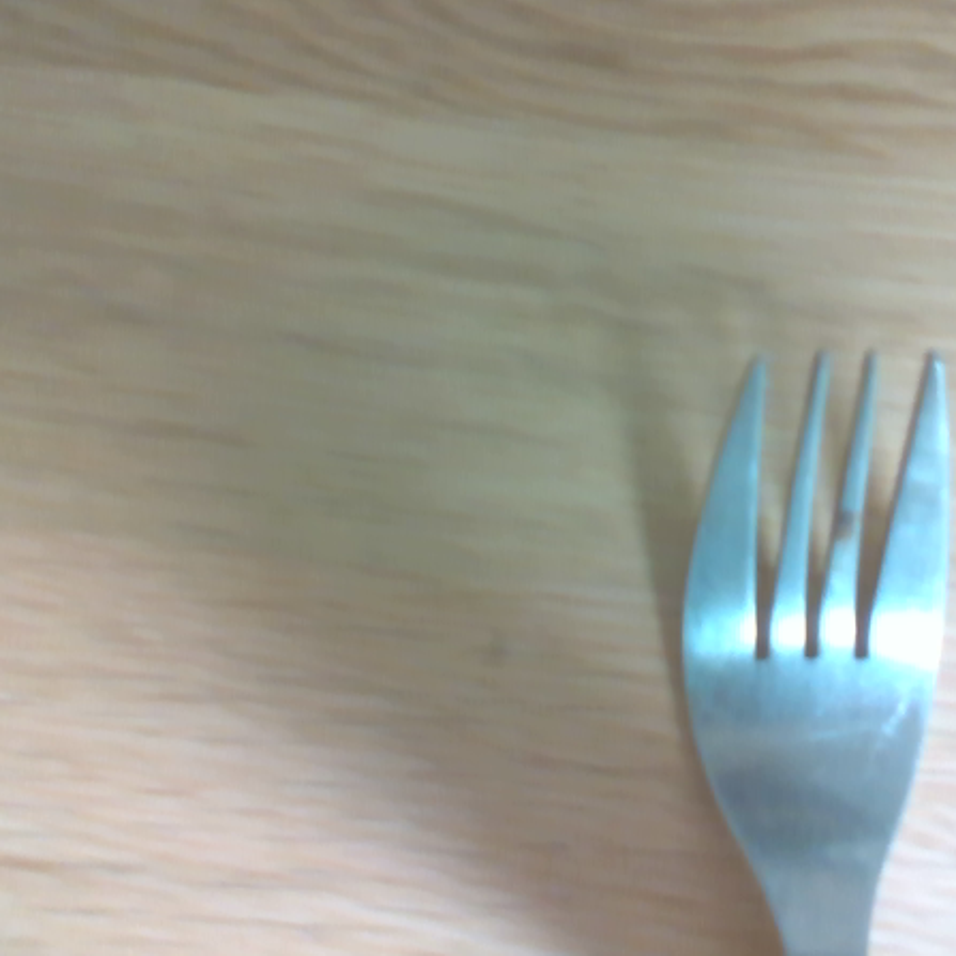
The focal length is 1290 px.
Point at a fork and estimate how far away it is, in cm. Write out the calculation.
Position in the image: (809, 704)
Edges: (684, 643), (938, 659)
Span in pixels = sqrt((938 - 684)^2 + (659 - 643)^2) = 255 px
True span: about 2.8 cm
Distance from the camera = focal length * true span / span in pixels = 1290 * 2.8 / 255 = 14.2 cm
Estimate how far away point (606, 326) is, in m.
0.143
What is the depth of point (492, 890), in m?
0.144
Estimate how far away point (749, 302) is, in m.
0.143
